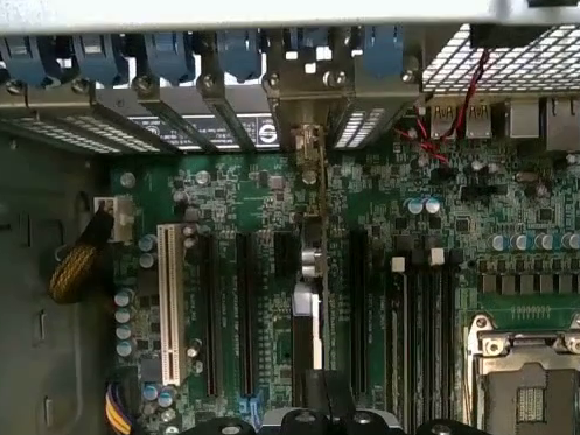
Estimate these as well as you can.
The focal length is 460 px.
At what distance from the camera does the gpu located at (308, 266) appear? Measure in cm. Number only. 18.6
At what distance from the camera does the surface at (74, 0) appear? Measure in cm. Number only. 10.4
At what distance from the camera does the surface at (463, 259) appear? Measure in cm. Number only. 24.9
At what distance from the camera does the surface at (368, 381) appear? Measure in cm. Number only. 24.9
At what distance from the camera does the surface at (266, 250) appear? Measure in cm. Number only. 25.1
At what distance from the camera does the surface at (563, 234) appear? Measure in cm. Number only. 24.8
